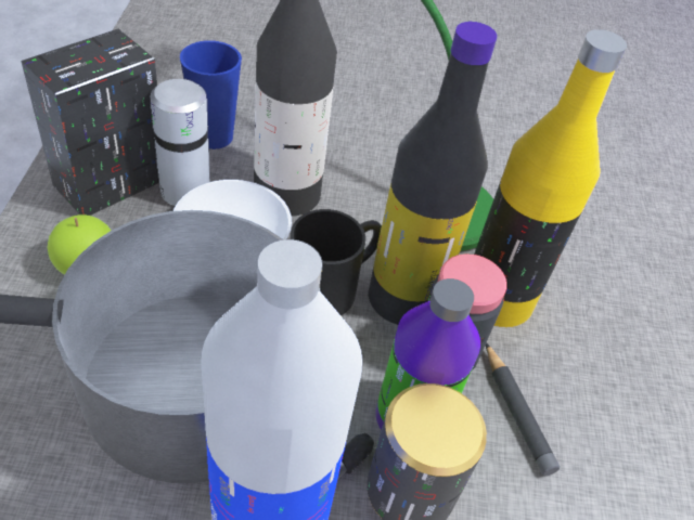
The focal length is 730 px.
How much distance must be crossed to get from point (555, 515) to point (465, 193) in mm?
277

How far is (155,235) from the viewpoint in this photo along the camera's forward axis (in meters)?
0.636

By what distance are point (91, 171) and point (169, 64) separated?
28.8cm

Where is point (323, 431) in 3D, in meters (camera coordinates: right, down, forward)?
(-0.012, 0.092, 0.388)

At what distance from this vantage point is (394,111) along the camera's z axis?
94.9 cm

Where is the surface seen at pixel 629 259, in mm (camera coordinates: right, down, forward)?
(315, -1, 814)

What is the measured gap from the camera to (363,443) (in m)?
0.606

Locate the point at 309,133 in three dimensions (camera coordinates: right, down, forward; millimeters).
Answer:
(-37, -125, 720)

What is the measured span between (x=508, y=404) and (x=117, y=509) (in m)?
0.343

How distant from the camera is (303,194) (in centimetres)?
78.0

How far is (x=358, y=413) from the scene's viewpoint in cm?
64.6

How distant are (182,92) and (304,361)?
16.92 inches

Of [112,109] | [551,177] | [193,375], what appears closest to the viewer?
[551,177]

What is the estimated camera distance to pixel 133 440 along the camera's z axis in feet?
1.766

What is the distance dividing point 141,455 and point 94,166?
31.4cm

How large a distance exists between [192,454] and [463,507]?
22.6 cm

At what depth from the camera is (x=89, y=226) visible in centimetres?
68.3

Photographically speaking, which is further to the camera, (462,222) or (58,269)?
(58,269)

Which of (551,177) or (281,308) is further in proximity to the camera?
(551,177)

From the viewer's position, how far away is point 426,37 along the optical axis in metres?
1.078

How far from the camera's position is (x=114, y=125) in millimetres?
715

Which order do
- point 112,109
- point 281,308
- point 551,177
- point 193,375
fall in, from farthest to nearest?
point 112,109
point 193,375
point 551,177
point 281,308
